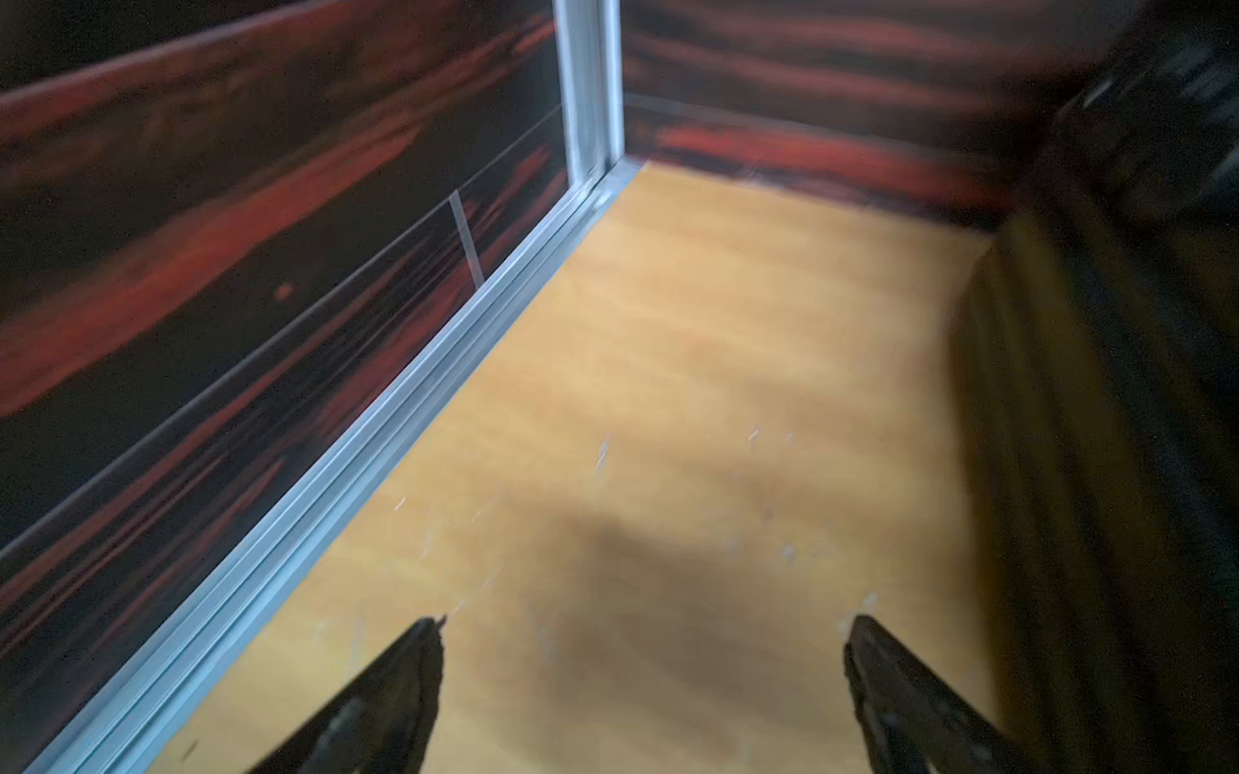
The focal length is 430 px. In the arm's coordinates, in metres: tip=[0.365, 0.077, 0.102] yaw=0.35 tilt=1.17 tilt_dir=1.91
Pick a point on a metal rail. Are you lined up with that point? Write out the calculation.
Metal rail: at (402, 428)
Spot straight below the gripper: (621, 695)
Gap right in the picture: about -0.138 m
Gap up in the picture: about 0.138 m
Picture right, in the arm's axes = (cos(yaw), sin(yaw)) = (cos(0.35), sin(0.35)) = (0.939, 0.343)
Picture up, in the arm's axes = (-sin(yaw), cos(yaw)) = (-0.343, 0.939)
Move = gap right * picture right + gap up * picture up = -0.138 * (0.939, 0.343) + 0.138 * (-0.343, 0.939) = (-0.177, 0.082) m
New position = tip + move = (0.365, 0.077) + (-0.177, 0.082) = (0.188, 0.159) m
Distance to move = sqrt((-0.177)^2 + 0.082^2) = 0.195 m
Lined up (within 0.02 m)? 0.195 >= 0.02, so no
